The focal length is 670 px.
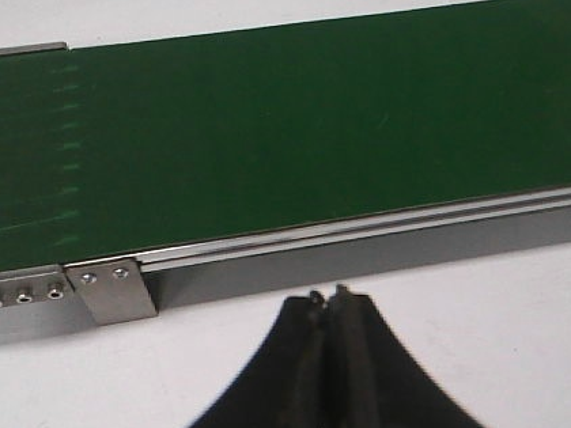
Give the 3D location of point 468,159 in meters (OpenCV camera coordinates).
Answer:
(0.103, -0.031, 0.370)

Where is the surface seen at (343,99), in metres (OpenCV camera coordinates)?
(0.034, -0.068, 0.395)

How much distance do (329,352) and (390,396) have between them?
25mm

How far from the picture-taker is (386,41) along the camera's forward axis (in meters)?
0.420

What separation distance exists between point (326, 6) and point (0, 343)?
341 mm

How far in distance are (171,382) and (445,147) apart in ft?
0.663

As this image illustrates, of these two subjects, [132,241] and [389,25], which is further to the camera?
[389,25]

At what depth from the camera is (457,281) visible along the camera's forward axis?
411 mm

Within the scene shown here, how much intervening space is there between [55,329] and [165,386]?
7.4cm

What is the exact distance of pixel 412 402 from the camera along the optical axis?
0.250 ft

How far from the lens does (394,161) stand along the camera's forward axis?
371 millimetres

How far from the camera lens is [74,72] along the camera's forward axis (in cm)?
40.8

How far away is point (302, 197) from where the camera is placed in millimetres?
359

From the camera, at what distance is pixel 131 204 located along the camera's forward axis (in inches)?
14.12

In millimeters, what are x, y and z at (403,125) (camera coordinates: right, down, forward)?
(68, -51, 384)

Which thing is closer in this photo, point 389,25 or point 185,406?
point 185,406

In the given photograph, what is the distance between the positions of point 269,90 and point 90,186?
0.117m

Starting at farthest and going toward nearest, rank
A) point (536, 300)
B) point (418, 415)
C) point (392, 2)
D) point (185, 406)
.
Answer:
point (392, 2), point (536, 300), point (185, 406), point (418, 415)

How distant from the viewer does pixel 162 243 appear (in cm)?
34.6

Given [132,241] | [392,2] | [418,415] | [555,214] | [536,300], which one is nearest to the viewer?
[418,415]

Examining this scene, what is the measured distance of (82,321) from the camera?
40.2 cm

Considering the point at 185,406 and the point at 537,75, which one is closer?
the point at 185,406

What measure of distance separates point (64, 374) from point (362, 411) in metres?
0.343
